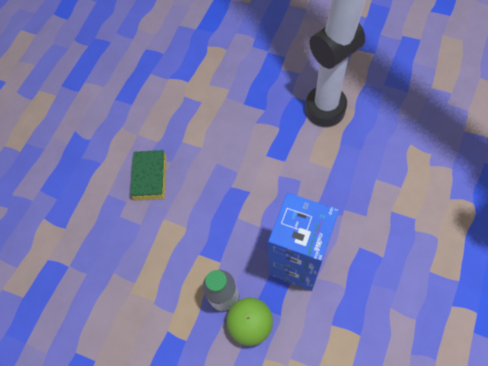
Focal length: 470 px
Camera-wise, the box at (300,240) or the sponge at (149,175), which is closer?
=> the box
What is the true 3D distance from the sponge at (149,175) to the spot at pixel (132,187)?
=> 3.7 centimeters
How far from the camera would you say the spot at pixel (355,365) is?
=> 73.4 centimeters
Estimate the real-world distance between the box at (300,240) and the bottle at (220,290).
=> 14.3 centimeters
